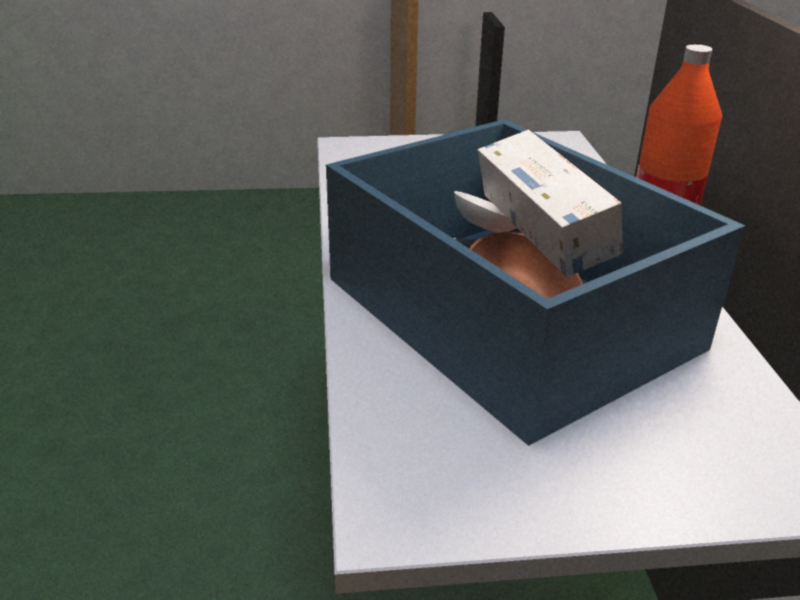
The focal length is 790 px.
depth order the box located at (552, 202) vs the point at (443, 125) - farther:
The point at (443, 125)
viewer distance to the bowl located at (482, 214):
988 millimeters
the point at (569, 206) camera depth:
864 millimeters
